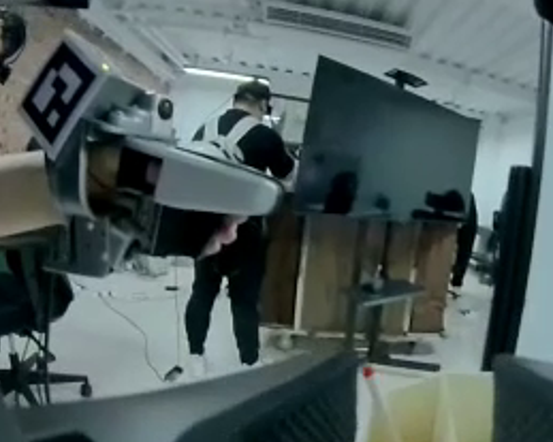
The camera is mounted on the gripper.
does the spot at pixel (449,259) sit closer to the lens than the spot at pixel (201,30) does -> Yep.
Where along the depth axis is the spot at pixel (396,191), counting from the camera? (Unit: m) Use a full sentence. -> From where the picture was taken, the spot at pixel (396,191) is about 1.6 m away.
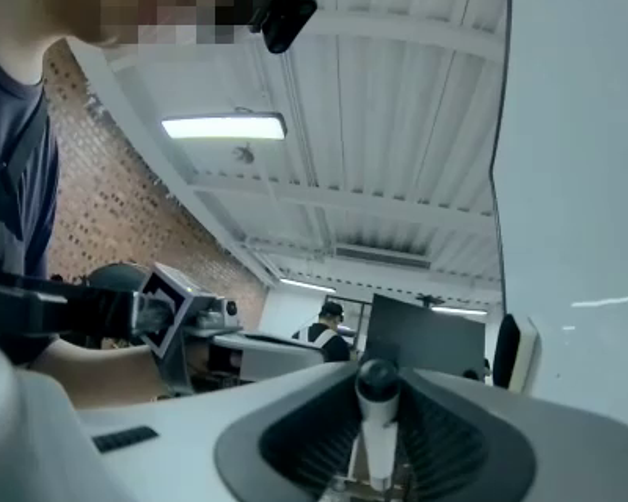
does the spot at pixel (402,355) sit closer to the lens than the spot at pixel (338,254) does -> Yep.
Where along the depth axis is the spot at pixel (230,79), counting from the camera? (Unit: m) Use a full sentence. -> From where the picture was taken, the spot at pixel (230,79) is about 1.8 m away.
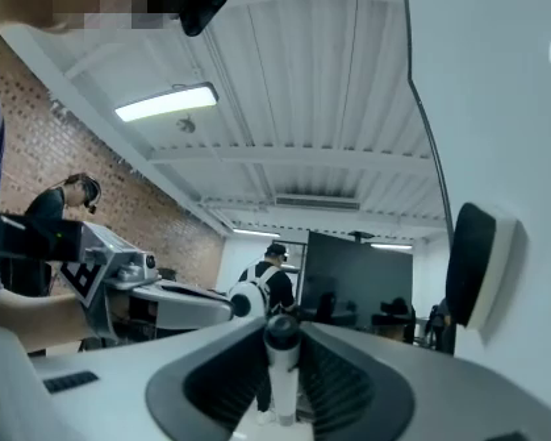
does the spot at pixel (180,125) sit closer to the lens than the spot at pixel (376,207) does -> Yep.
Where along the depth axis is the spot at pixel (143,120), counting from the camera? (Unit: m) Use a full sentence. -> From where the picture was taken, the spot at pixel (143,120) is about 2.3 m away.
